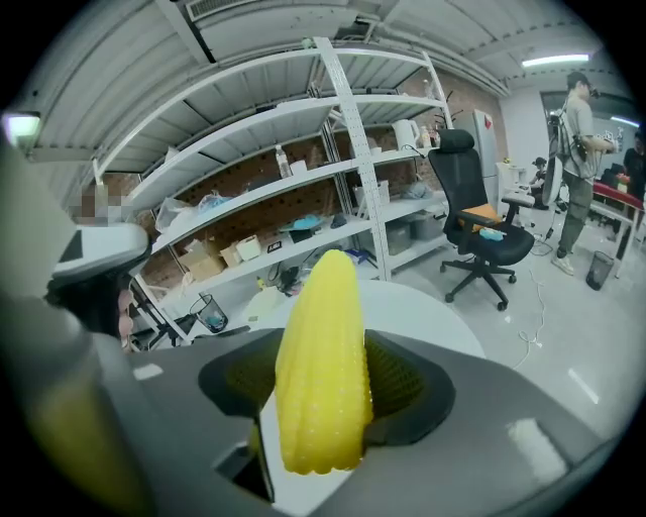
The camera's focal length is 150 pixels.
> Is the point at [377, 187] nearer the camera than the round white table near [429, 308], or is it the reverse? Format: JSON
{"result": "round white table near [429, 308]"}
> How much farther than the point at [254, 263] is the point at [286, 150] from the camera? [centimeters] Format: JSON
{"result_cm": 27.9}
> distance from camera to the point at [328, 168]? [centimeters] Format: JSON
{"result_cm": 82.4}
